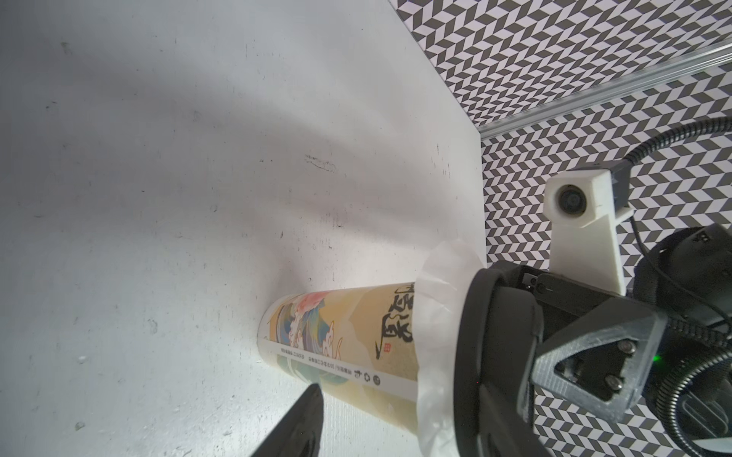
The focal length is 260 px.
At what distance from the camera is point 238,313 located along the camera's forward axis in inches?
7.80

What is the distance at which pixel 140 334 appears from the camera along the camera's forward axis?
15.4 centimetres

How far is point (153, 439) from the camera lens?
0.15 meters

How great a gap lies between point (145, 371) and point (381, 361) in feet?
0.48

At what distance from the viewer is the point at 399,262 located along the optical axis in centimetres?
38.9

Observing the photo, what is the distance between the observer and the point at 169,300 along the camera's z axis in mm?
166

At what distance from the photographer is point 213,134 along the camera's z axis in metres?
0.19

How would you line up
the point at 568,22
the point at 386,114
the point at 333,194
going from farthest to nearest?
the point at 568,22 > the point at 386,114 > the point at 333,194

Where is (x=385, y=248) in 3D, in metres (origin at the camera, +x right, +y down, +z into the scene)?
(0.012, 0.016, 0.363)

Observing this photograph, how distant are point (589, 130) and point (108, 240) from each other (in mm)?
922

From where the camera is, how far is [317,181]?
0.899ft

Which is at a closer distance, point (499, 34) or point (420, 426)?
point (420, 426)

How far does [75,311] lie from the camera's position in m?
0.13

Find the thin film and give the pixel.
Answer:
(440, 277)

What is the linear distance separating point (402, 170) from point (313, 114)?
7.13 inches

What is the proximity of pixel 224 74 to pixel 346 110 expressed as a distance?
0.472 feet

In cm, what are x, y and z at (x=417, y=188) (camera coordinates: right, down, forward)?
(7.2, -8.1, 45.4)
